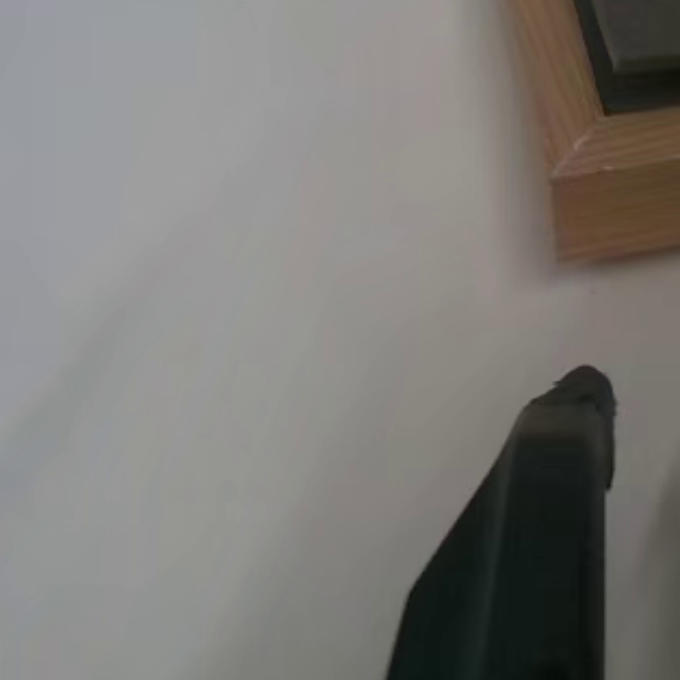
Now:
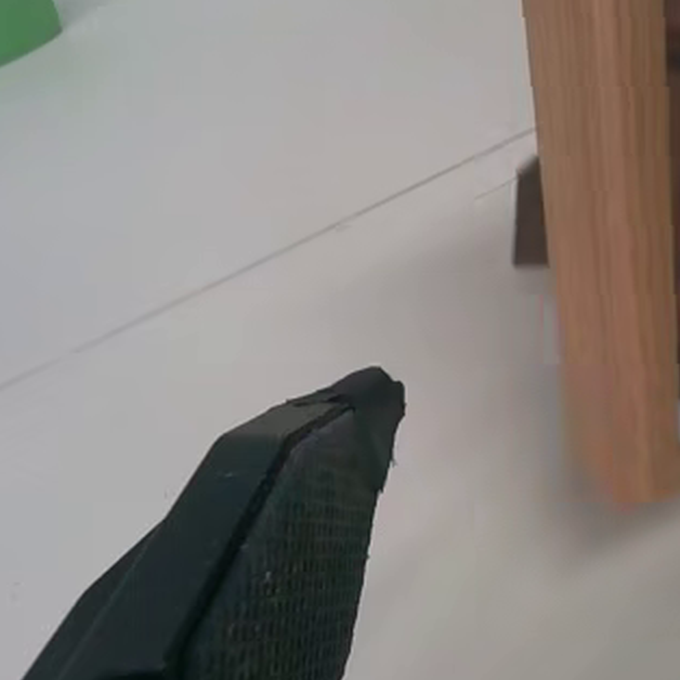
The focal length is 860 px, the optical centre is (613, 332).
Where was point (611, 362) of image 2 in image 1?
moved
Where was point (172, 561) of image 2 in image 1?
on the gripper
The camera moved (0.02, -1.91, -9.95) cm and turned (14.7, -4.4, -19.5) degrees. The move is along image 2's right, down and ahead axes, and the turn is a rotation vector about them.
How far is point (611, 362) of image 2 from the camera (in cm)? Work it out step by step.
In image 1: it moved, so can't triangulate
Depth by eye ≈ 18.2 cm
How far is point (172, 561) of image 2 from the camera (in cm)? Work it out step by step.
In image 1: it moves with the camera, so can't triangulate
Depth by eye ≈ 6.3 cm
